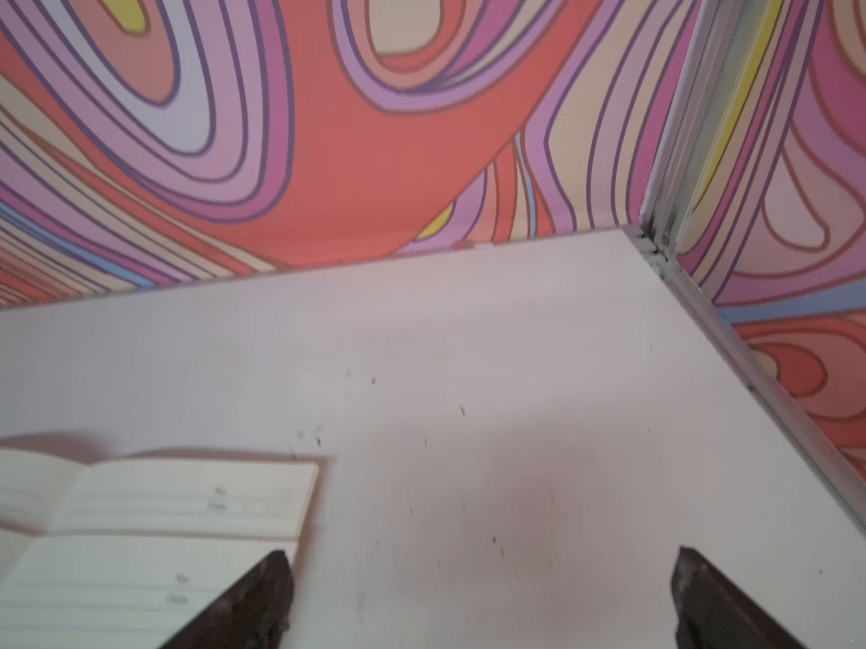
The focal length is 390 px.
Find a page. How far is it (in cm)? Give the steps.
Position in the image: (166, 496)
Edge pixels: (67, 494), (309, 501)
Apparent span = sqrt((309 - 67)**2 + (501 - 494)**2) = 242 px
Real span ~ 14.8 cm
Distance from the camera = focal length * real span / apparent span = 390 * 14.8 / 242 = 23.9 cm
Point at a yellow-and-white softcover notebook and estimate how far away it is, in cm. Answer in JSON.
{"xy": [89, 556], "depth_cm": 20.9}
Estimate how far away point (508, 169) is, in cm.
39.2
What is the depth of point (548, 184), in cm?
41.1
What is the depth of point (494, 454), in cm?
25.1
